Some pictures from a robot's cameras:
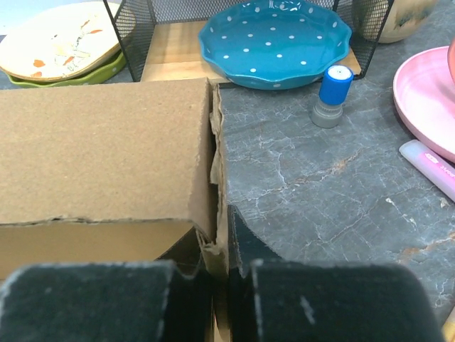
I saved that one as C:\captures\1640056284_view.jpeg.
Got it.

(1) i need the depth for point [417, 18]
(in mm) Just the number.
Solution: 355
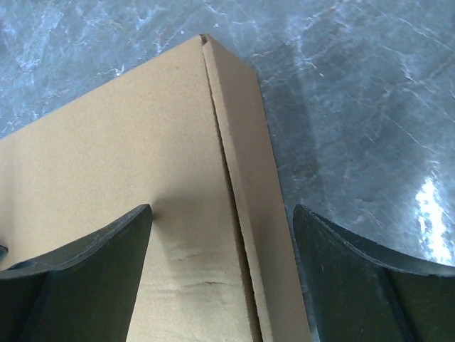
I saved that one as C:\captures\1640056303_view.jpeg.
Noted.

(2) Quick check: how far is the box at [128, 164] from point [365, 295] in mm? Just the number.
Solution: 131
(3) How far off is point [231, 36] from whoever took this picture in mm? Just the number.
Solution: 193
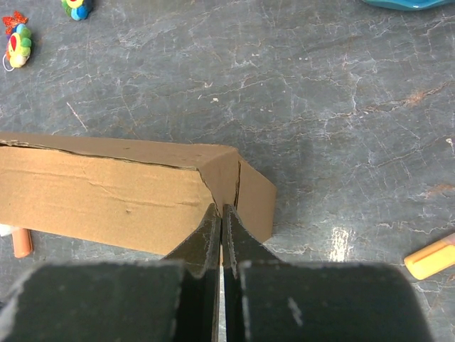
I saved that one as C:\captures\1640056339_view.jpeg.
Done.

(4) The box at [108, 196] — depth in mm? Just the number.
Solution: 181
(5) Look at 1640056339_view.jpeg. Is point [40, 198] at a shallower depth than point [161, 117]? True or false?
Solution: True.
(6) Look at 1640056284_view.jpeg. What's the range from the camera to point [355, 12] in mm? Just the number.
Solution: 389
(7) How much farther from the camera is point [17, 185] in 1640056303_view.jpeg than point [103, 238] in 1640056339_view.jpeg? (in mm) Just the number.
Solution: 32
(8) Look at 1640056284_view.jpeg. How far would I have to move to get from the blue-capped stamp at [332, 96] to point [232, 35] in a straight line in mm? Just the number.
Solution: 191
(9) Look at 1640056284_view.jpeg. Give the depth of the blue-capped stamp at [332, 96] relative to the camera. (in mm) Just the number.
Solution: 280
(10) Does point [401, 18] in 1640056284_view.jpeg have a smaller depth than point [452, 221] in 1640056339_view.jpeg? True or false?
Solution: False.
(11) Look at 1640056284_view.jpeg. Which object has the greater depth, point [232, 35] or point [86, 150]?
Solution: point [232, 35]
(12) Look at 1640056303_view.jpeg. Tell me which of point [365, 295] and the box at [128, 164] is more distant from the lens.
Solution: box at [128, 164]
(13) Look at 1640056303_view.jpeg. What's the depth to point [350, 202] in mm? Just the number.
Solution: 164
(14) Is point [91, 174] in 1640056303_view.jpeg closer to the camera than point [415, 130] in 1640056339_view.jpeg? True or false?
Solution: True.
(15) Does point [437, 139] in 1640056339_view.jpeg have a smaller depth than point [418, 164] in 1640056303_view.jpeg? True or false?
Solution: False.
